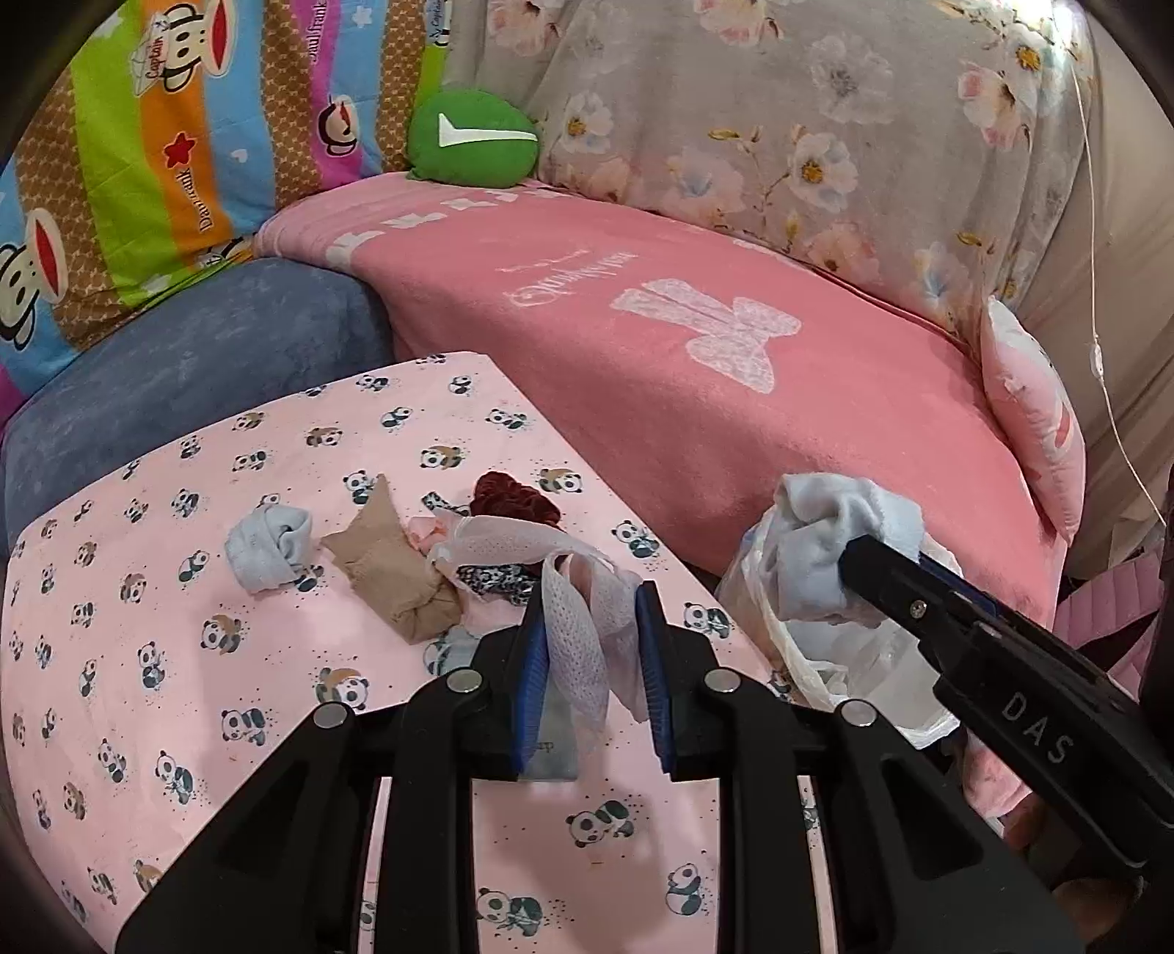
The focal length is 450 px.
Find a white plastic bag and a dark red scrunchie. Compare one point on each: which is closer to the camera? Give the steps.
White plastic bag: pixel (845, 674), depth ≈ 43.6 cm
Dark red scrunchie: pixel (499, 494), depth ≈ 28.0 cm
Compare the depths: 28.0 < 43.6
Closer: dark red scrunchie
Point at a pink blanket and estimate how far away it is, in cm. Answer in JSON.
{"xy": [698, 365], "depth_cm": 44.4}
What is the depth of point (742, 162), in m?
0.759
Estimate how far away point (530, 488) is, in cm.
32.5
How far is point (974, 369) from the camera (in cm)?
68.7
